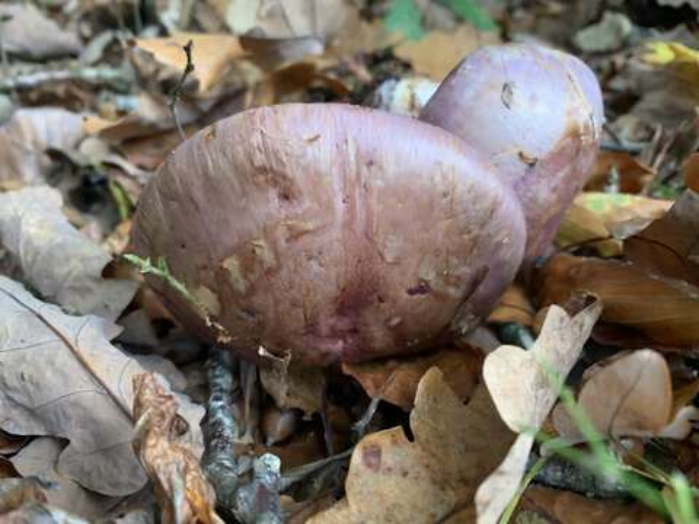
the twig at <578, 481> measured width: 0.2 inches.
